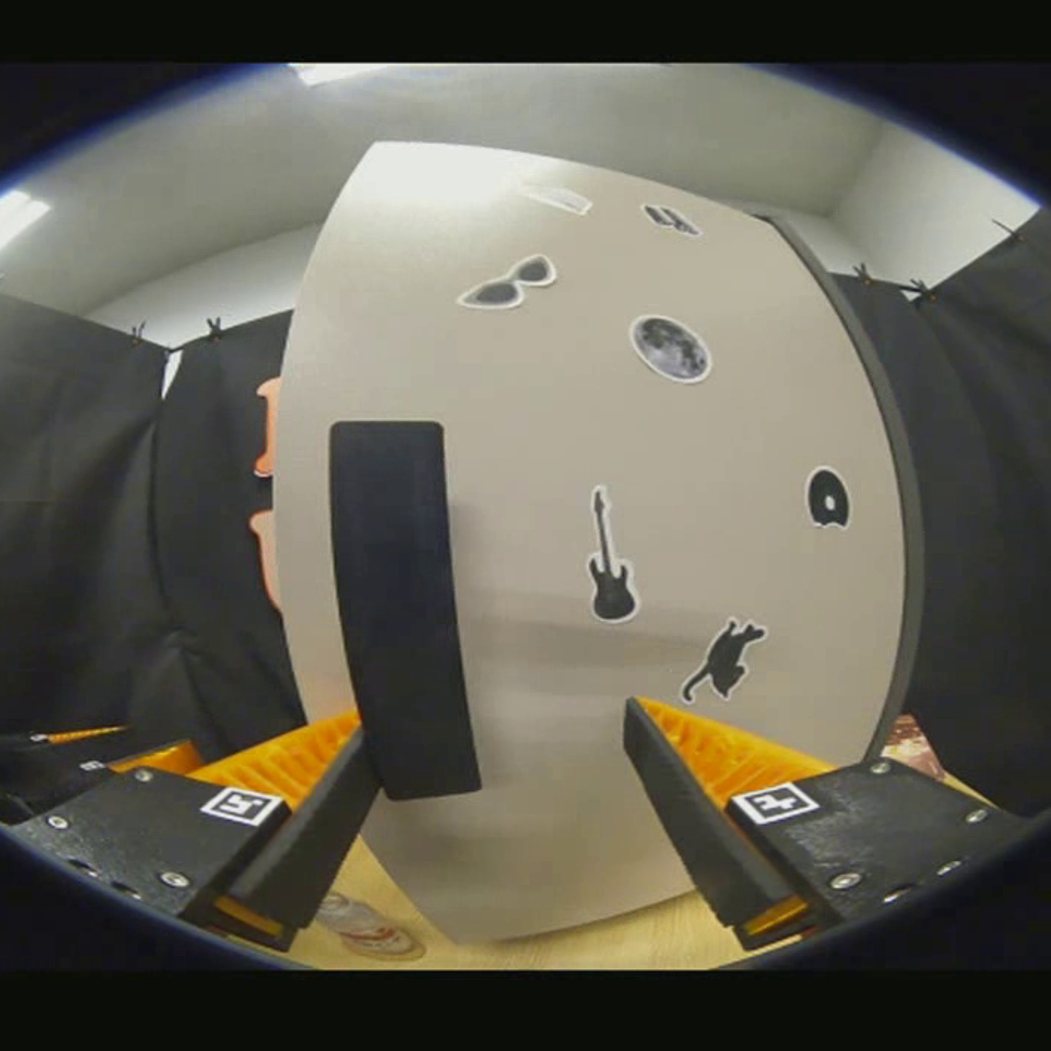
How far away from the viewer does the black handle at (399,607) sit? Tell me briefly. The camera is 11.9 cm from the black handle at (399,607).
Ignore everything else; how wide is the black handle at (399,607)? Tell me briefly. About 3.3 cm, judging by the image.
